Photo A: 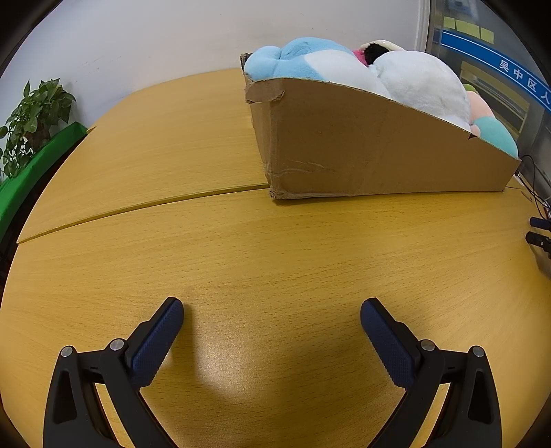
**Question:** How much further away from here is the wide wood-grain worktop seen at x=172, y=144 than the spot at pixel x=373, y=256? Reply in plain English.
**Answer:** by 0.088 m

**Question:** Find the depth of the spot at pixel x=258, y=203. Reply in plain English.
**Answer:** It's roughly 0.156 m from the lens.

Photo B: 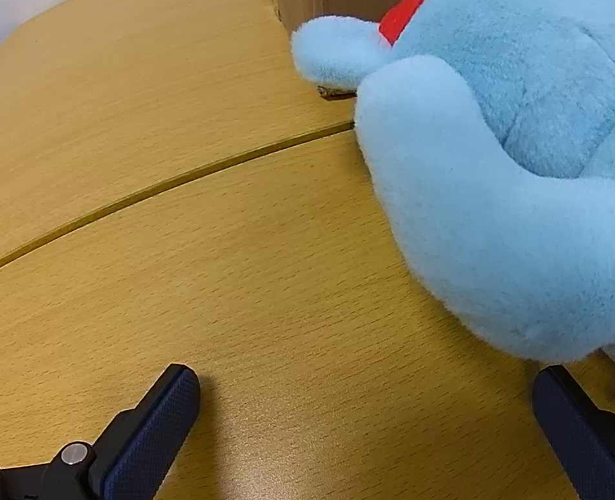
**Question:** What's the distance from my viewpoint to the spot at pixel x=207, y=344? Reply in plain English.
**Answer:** 0.122 m from the camera.

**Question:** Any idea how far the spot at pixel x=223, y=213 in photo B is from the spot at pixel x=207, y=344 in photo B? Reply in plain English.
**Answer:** The distance is about 0.055 m.

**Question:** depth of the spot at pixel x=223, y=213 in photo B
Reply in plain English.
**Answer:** Maybe 0.155 m.

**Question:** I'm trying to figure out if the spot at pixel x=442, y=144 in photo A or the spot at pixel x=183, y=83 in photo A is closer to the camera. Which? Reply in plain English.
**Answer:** The spot at pixel x=442, y=144 in photo A sits closer.

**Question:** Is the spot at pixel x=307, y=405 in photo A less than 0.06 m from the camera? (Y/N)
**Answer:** N

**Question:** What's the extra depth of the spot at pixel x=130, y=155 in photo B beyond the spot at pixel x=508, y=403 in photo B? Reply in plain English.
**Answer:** Around 0.089 m deeper.

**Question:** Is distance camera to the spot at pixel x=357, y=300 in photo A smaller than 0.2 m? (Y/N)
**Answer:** Y

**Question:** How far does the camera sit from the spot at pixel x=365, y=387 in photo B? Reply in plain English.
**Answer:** Roughly 0.108 m.

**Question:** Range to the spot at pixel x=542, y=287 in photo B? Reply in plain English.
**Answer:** Around 0.058 m.

